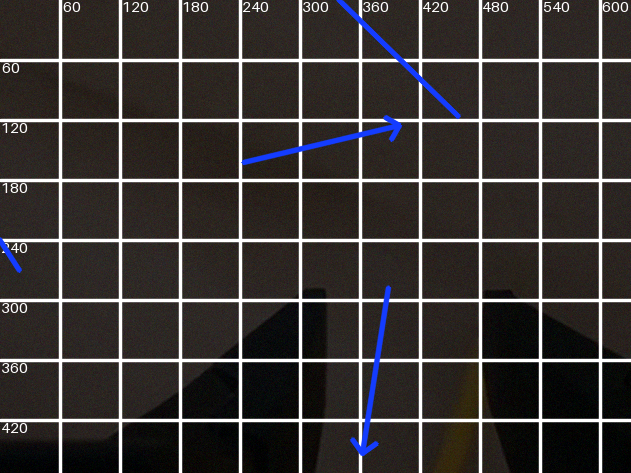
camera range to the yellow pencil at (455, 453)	17.1 cm
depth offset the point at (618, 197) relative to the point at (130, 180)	-5.1 cm
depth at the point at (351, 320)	19.0 cm
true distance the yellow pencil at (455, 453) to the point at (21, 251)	16.9 cm
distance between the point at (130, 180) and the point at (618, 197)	16.5 cm
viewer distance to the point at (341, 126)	20.3 cm
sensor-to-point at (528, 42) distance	19.0 cm
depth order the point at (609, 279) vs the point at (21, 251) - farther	the point at (21, 251)
